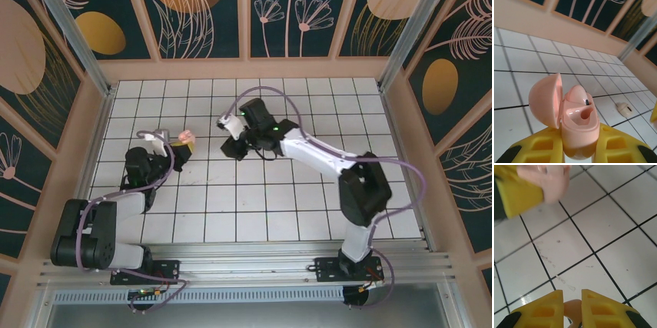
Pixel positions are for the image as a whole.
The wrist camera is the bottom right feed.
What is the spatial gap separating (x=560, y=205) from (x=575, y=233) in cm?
8.5

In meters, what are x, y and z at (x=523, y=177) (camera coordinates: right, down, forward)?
(-0.047, -0.061, 0.117)

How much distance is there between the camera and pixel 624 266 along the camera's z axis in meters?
0.24

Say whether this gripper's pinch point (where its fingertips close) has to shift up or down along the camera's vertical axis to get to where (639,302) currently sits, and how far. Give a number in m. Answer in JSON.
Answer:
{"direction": "down", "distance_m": 0.055}

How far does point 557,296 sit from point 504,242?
0.922ft

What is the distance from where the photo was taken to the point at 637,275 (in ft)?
0.77

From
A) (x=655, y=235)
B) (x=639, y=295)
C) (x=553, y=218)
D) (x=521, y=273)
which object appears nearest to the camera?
(x=639, y=295)

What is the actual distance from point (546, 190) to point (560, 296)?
9.6 cm

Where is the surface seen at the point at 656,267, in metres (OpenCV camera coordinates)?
(0.139, 0.036, 0.234)

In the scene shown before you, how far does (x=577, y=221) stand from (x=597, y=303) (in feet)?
0.78

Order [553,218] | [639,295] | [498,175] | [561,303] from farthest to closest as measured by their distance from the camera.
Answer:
[553,218], [639,295], [498,175], [561,303]

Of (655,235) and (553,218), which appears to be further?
(553,218)

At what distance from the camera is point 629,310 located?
63 millimetres

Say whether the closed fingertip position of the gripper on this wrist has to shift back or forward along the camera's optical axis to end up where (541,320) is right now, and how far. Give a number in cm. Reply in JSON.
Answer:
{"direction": "back", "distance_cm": 3.7}

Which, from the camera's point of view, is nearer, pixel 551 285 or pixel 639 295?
pixel 639 295

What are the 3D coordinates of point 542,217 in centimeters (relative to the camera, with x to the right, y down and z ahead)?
(-7.7, -6.9, 31.5)

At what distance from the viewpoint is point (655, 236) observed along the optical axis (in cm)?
25.3

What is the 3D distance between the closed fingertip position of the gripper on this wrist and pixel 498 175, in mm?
114

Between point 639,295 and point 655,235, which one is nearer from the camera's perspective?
point 639,295

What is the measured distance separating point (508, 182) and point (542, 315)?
0.342 feet

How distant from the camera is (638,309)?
0.22 meters

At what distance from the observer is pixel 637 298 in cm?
22.3

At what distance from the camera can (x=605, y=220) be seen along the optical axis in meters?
0.28

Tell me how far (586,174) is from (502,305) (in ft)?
1.17

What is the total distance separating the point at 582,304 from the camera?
0.226 ft

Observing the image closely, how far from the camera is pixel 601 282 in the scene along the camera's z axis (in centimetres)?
24.1

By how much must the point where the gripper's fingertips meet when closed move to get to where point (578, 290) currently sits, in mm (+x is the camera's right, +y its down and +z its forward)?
(8, 45, 150)
